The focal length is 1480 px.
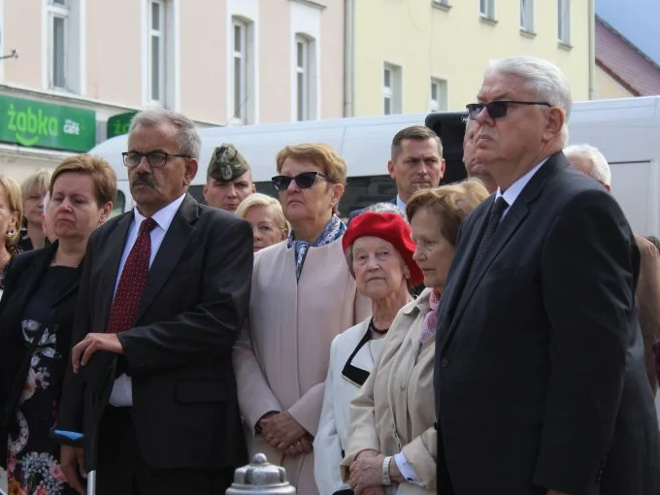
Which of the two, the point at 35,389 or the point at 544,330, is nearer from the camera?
the point at 544,330

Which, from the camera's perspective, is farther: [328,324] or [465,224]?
[328,324]

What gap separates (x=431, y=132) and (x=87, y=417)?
2862 millimetres

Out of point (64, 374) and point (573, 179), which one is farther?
point (64, 374)

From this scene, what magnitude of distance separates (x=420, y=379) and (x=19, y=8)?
16.4m

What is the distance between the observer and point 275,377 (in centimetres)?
578

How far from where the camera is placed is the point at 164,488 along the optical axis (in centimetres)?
550

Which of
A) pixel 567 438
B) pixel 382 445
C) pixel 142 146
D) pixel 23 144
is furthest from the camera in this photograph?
pixel 23 144

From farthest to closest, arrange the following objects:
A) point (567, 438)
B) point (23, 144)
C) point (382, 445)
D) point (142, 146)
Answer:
point (23, 144)
point (142, 146)
point (382, 445)
point (567, 438)

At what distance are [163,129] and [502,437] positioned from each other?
7.42 feet

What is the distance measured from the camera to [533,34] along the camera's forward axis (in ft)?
111

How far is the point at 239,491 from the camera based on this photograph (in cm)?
387

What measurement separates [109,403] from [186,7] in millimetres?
18366

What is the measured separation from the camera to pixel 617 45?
137 ft

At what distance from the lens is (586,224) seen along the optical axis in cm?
405

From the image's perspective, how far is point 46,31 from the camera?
20.6m

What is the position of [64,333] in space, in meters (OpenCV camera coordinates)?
(-1.07, 0.35, 5.96)

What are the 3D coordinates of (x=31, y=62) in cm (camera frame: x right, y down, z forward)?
(-412, -255, 2030)

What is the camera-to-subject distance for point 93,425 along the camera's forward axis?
17.8 ft

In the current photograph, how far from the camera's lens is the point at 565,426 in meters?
3.96

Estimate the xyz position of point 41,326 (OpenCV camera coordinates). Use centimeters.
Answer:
(-117, 32, 598)

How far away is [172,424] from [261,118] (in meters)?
20.1

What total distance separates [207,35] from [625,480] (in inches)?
802
